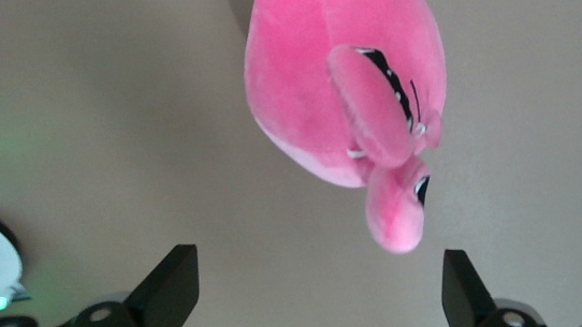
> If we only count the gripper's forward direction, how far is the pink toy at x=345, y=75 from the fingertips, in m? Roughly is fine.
0.03
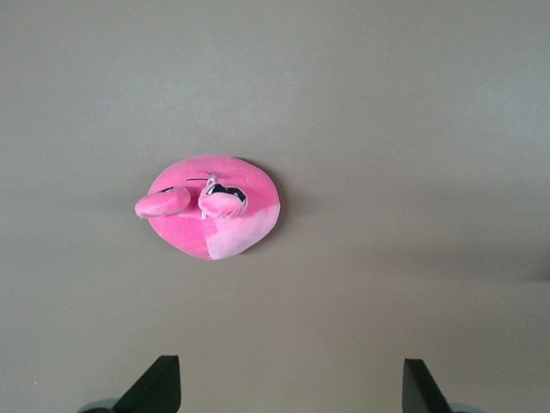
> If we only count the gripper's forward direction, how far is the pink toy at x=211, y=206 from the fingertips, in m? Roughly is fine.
0.27
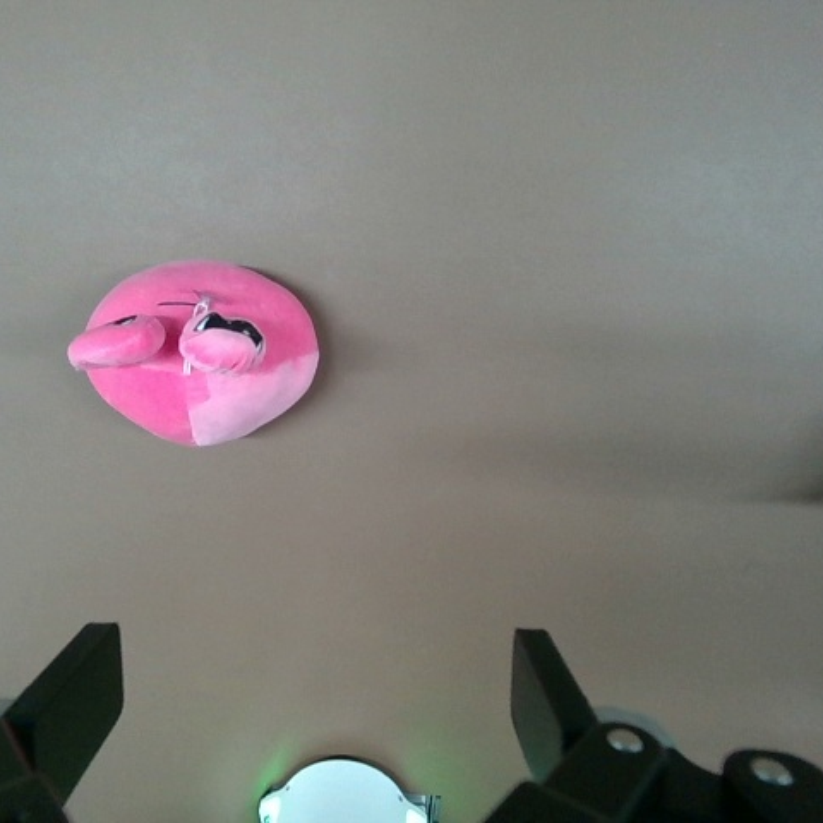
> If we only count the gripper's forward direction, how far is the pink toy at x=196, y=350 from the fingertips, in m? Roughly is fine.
0.27
